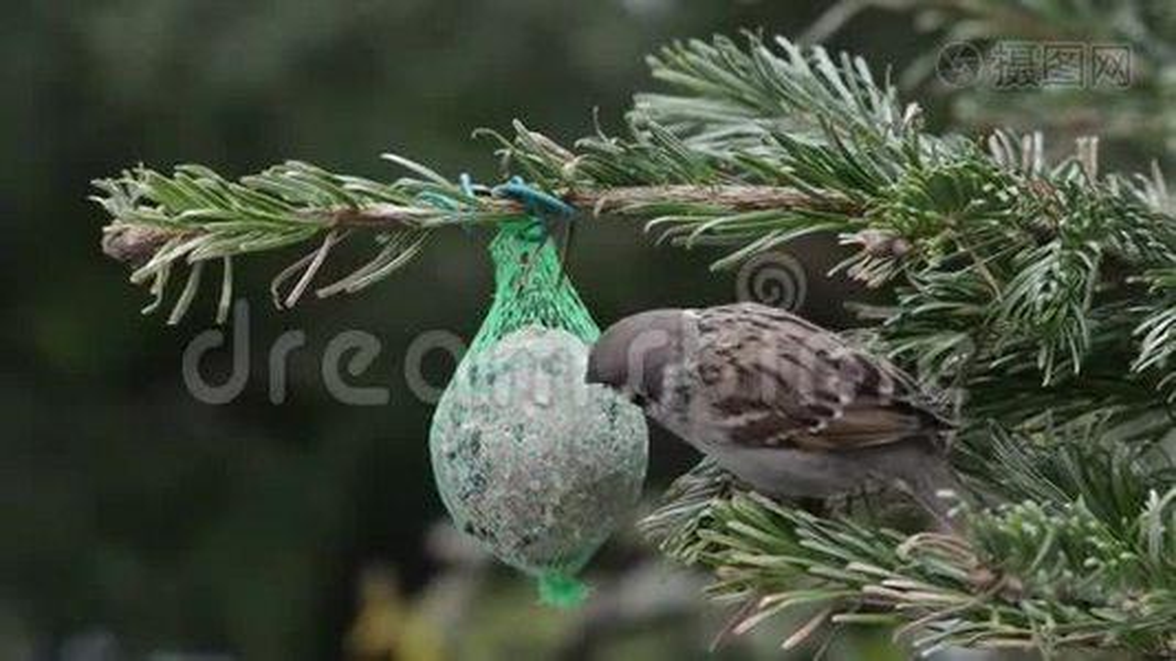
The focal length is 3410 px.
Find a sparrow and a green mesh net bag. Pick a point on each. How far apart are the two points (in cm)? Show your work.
Sparrow: at (780, 404), depth ≈ 98.5 cm
Green mesh net bag: at (536, 428), depth ≈ 105.8 cm
Offset in the image plane ≈ 7.2 cm
Depth offset = 105.8 - 98.5 = 7.3 cm
Distance = √(offset in the image plane² + depth offset²) = √(7.2² + 7.3²) = 10.3 cm
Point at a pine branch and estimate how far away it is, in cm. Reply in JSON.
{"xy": [340, 217], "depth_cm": 91.9}
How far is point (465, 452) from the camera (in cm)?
106.6
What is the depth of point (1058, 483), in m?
0.879
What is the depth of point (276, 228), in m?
0.920
